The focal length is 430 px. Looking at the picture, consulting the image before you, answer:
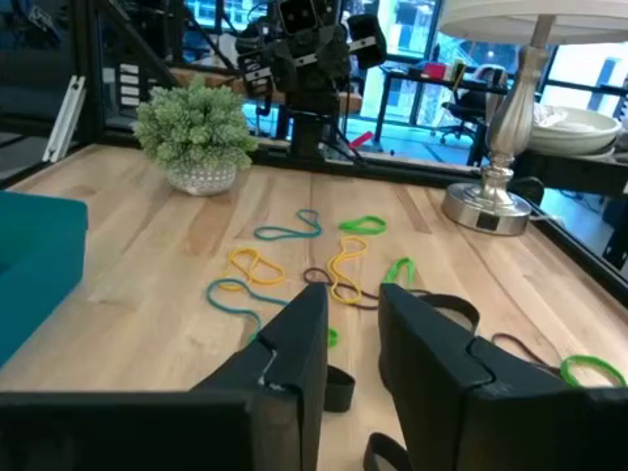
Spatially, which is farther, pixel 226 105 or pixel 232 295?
pixel 226 105

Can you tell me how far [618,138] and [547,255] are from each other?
1.08m

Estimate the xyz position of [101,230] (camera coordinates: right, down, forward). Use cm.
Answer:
(-22.8, -0.5, 46.1)

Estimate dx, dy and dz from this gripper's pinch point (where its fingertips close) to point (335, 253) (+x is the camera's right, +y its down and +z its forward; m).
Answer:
(0.012, 0.002, 0.378)

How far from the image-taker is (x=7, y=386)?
0.27 meters

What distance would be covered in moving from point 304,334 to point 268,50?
52.6cm

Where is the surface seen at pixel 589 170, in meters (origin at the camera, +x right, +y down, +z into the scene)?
(0.798, -0.187, 1.212)

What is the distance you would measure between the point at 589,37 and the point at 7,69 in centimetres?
243.3

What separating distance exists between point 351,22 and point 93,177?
400mm

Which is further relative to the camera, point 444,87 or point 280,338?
point 444,87

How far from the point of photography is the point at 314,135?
0.73 meters

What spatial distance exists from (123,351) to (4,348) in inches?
2.81

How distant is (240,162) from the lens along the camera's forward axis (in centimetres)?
54.7

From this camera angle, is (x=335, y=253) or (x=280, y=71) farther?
(x=280, y=71)

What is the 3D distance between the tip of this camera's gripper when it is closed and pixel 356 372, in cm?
22.8

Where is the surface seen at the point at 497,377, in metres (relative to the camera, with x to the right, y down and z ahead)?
(0.026, 0.020, 0.060)

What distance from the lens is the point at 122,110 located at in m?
0.77

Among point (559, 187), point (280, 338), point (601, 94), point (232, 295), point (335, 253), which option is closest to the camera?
point (280, 338)

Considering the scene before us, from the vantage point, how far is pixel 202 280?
1.323 feet

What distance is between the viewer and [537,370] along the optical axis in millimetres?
62

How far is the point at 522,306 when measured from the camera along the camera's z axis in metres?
0.43

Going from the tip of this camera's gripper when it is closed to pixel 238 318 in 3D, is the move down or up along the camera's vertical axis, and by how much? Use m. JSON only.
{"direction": "down", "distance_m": 0.052}

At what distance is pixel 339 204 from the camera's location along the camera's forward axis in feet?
2.05

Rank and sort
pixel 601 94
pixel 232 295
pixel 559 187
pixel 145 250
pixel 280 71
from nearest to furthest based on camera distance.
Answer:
1. pixel 232 295
2. pixel 145 250
3. pixel 280 71
4. pixel 559 187
5. pixel 601 94

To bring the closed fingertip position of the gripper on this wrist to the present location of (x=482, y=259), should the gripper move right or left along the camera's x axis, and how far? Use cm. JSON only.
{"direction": "right", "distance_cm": 19.4}

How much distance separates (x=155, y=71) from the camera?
2.229 feet

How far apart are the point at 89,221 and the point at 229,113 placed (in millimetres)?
206
